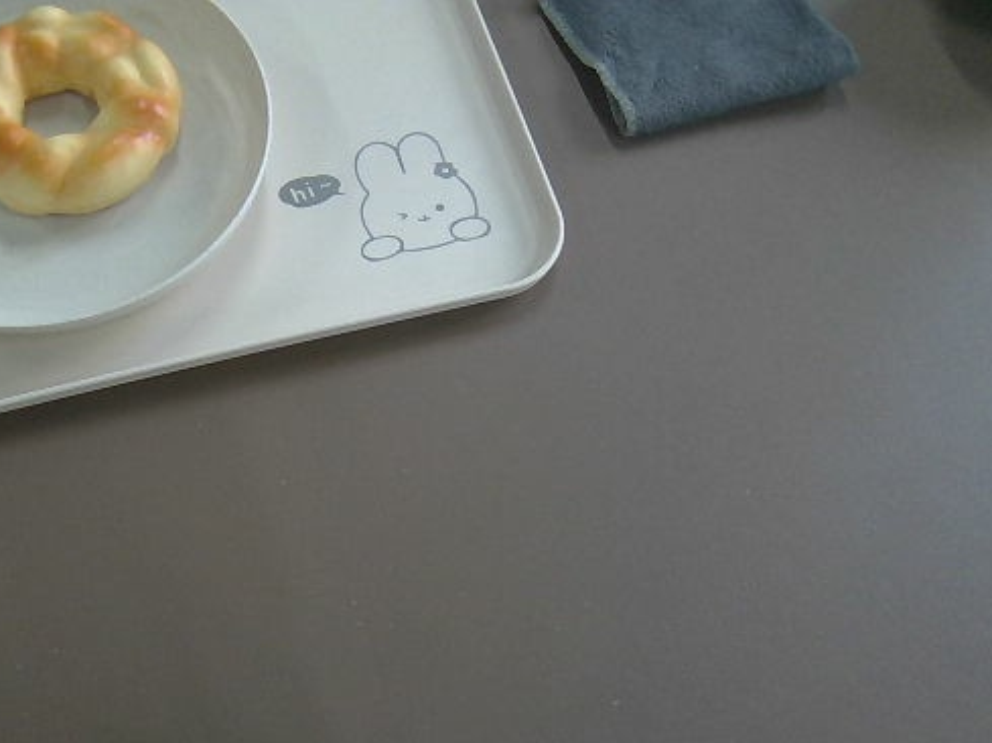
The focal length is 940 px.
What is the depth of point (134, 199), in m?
0.42
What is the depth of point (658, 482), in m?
0.39
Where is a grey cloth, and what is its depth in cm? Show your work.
Location: (676, 59)
Opposite edges: (593, 66), (857, 66)
Size in the image = 857 − 593 = 264 px
Real size ≈ 12.5 cm
Depth = focal length × real size ÷ size in the image = 940 × 12.5 ÷ 264 = 44.5 cm
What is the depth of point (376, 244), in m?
0.42
